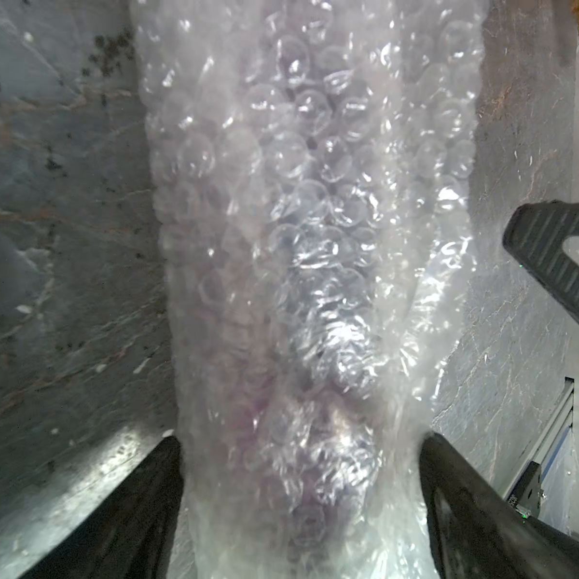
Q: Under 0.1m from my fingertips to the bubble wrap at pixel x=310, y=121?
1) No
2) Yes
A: 2
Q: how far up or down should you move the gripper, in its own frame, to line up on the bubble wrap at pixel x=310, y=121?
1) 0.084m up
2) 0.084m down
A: 1
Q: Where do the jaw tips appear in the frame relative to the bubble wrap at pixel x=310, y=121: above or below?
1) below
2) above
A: 1
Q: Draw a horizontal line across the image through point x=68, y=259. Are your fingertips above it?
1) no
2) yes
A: 1
